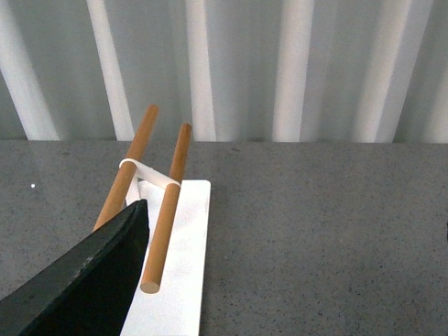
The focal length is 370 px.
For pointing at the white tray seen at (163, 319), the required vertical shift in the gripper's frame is down.
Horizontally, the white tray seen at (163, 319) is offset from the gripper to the left.
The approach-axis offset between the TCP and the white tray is 0.15 m.
